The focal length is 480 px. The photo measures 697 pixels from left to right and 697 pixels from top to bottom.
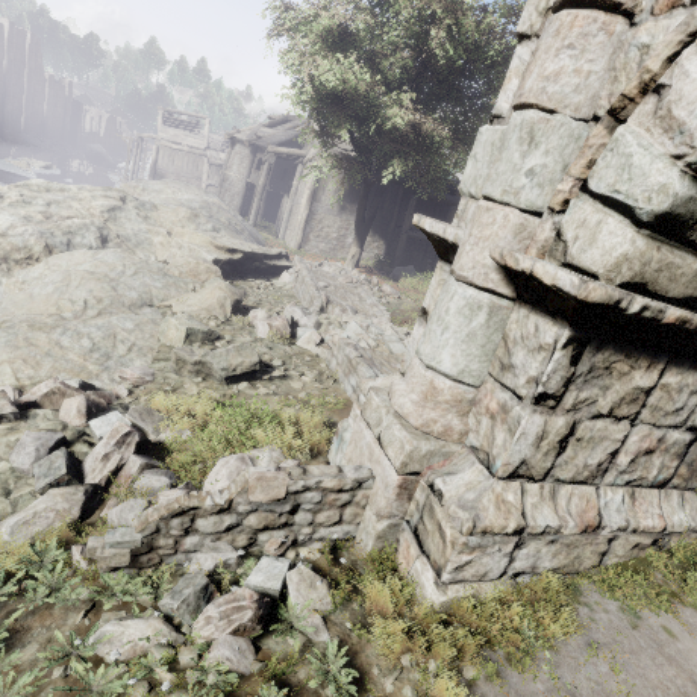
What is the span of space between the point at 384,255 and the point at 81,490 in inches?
990

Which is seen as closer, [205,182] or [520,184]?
[520,184]

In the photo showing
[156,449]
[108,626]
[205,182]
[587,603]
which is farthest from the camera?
[205,182]

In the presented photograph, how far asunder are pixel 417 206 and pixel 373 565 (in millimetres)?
26484

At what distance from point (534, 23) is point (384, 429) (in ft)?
11.5

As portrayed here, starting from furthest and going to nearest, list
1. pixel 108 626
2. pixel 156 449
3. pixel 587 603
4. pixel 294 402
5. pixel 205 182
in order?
pixel 205 182
pixel 294 402
pixel 156 449
pixel 587 603
pixel 108 626

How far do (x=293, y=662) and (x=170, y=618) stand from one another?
0.99 meters

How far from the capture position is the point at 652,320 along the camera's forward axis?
10.0 feet

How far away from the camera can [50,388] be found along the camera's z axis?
19.9 ft

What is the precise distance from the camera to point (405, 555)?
3926 millimetres

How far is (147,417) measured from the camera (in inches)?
229

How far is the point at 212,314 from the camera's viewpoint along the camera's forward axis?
10140mm

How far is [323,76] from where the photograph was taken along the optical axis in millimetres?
14446

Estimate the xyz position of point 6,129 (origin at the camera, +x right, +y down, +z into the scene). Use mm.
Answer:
(-43688, -27951, 66543)

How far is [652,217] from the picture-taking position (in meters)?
2.70

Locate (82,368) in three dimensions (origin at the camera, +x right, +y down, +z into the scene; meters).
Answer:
(-3.71, 0.31, 7.02)

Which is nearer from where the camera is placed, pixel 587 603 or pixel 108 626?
pixel 108 626

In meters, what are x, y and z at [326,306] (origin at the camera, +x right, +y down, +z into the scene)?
(-0.47, -0.94, 11.40)

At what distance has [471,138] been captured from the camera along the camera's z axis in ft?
64.1

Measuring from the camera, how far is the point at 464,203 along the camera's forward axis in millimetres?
4486

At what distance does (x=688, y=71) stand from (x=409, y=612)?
3818 millimetres

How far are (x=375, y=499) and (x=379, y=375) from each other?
3031mm
